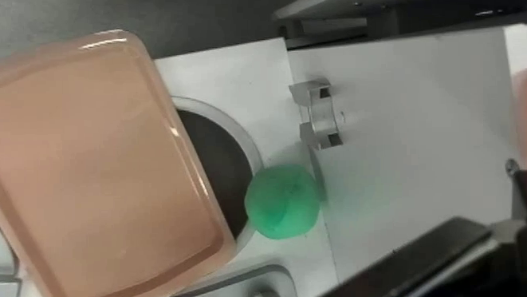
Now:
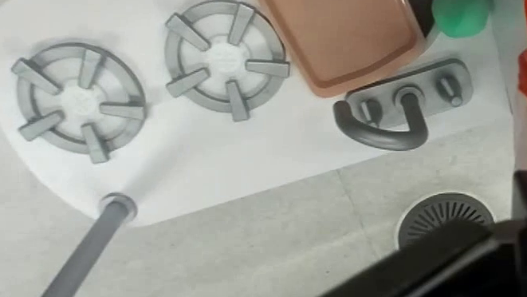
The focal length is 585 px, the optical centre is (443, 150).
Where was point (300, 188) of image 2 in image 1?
out of view
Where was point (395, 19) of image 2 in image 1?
[194, 215]
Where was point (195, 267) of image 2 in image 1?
out of view
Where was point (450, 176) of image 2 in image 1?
out of view
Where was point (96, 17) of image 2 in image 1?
out of view
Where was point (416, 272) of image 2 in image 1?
on the gripper
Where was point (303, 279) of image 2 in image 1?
out of view
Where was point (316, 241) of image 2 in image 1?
out of view
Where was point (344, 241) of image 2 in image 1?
out of view
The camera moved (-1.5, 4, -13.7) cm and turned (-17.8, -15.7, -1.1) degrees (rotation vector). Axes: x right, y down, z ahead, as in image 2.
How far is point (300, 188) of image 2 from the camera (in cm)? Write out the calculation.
In image 1: out of view, so can't triangulate
Depth ≈ 127.0 cm
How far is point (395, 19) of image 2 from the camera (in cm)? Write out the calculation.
In image 1: (194, 215)
Lens distortion: small
With the camera's turn undone = (194, 215) rotated by (17.8, 15.7, 1.1) degrees = (367, 29)
Parallax in x = 367 − 395 = -28 px
Pixels from centre = 367 − 443 = -76 px
Depth = (focal length × move right − pixels from centre × move ahead) ÷ parallax = (585 × (-1.5) − (-76) × (-13.7)) ÷ (-28) = (-877.5 − 1041.2) ÷ (-28) = -1918.7 ÷ (-28) = 68.5 cm
